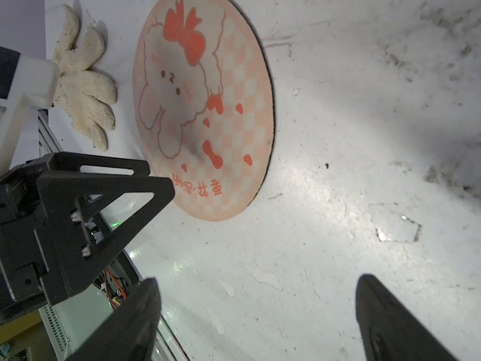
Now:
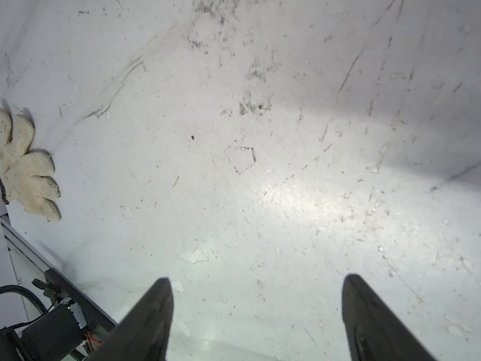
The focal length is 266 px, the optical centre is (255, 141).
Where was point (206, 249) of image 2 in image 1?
[284, 281]
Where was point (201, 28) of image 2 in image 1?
[417, 45]
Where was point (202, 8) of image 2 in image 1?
[437, 18]
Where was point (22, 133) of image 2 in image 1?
[90, 47]
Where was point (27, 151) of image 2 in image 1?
[90, 68]
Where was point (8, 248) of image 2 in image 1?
[40, 143]
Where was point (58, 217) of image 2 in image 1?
[105, 148]
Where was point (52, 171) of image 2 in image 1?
[113, 102]
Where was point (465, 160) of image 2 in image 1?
out of view
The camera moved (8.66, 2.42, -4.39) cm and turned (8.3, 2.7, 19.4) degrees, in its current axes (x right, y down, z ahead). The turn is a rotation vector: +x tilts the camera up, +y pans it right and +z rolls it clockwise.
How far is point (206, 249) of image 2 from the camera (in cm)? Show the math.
Same point in image 1: (284, 281)
Lens distortion: small, but non-square pixels can throw off triangulation
Depth ≈ 21.9 cm
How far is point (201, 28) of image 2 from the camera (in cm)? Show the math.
Same point in image 1: (417, 45)
Lens distortion: small, but non-square pixels can throw off triangulation
Depth ≈ 17.0 cm
